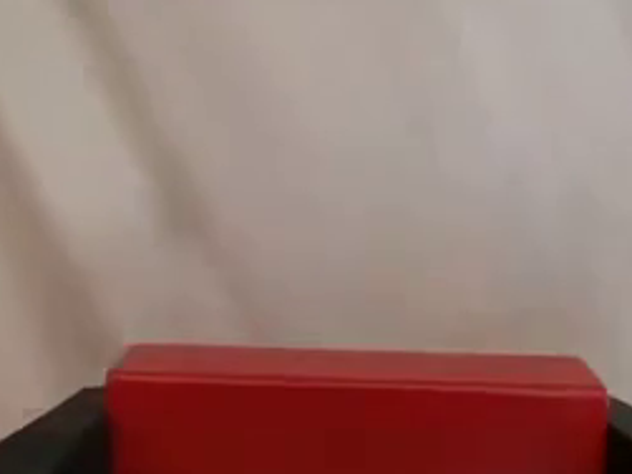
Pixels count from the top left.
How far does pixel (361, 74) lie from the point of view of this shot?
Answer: 256 mm.
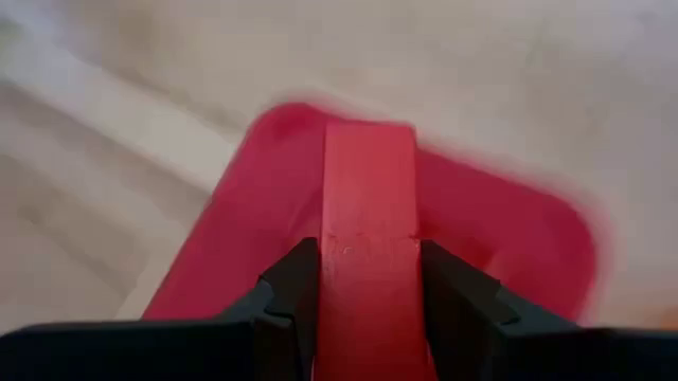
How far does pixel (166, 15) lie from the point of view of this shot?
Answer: 263 mm.
